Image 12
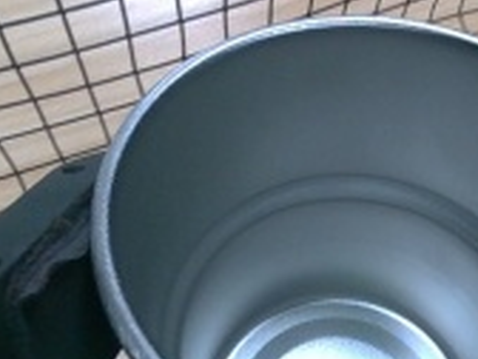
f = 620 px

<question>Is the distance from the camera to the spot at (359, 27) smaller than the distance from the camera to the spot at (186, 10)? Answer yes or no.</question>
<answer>Yes.</answer>
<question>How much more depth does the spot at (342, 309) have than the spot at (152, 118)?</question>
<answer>About 0.048 metres.</answer>
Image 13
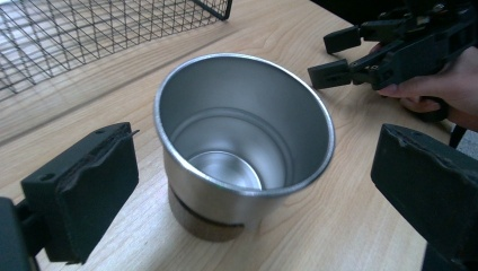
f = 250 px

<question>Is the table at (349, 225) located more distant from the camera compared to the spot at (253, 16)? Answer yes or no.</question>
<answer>No.</answer>
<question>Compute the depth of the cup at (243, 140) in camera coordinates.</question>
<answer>About 0.165 metres.</answer>
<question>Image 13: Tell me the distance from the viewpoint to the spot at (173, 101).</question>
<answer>About 0.117 metres.</answer>
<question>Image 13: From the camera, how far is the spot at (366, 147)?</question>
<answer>About 0.230 metres.</answer>
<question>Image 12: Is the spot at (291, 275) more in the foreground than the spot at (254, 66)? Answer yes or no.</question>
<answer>No.</answer>
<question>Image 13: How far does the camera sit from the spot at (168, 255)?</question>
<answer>About 0.142 metres.</answer>
